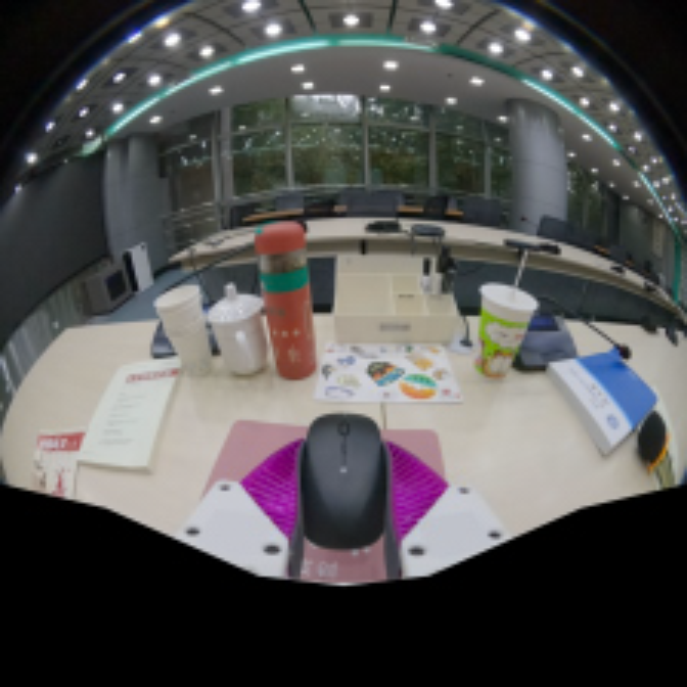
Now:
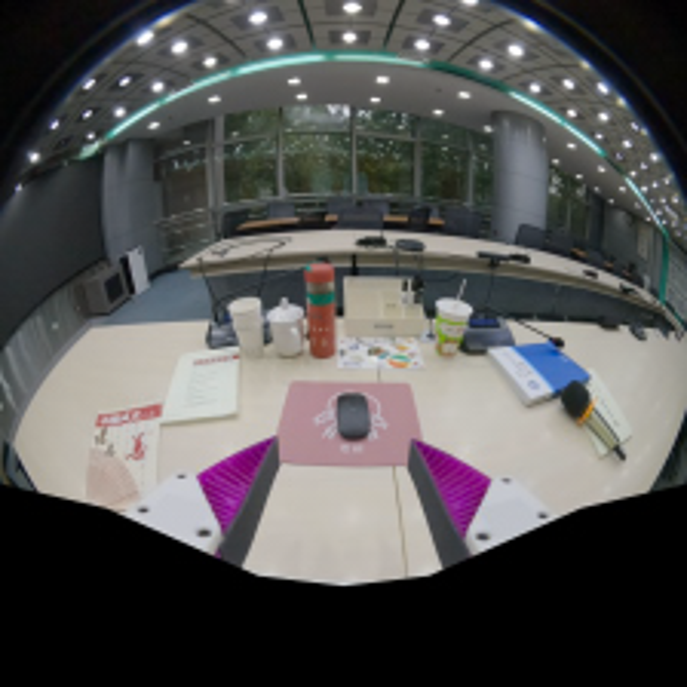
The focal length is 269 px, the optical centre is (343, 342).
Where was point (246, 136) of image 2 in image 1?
[253, 128]
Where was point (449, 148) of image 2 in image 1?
[464, 141]
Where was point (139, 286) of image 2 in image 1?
[142, 283]
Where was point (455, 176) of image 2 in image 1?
[470, 170]
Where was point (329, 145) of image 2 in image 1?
[341, 140]
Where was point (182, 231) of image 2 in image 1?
[191, 225]
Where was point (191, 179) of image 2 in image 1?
[201, 175]
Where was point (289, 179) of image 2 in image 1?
[303, 174]
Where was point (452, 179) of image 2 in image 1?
[467, 173]
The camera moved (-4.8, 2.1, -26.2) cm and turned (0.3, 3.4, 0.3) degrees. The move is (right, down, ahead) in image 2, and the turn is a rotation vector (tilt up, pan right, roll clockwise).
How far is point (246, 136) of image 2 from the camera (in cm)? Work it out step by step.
Match in image 1: (253, 128)
Lens distortion: too large to triangulate
Estimated depth ≈ 364.2 cm
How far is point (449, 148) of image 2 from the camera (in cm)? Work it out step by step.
Match in image 1: (464, 141)
Lens distortion: too large to triangulate
Estimated depth ≈ 417.2 cm
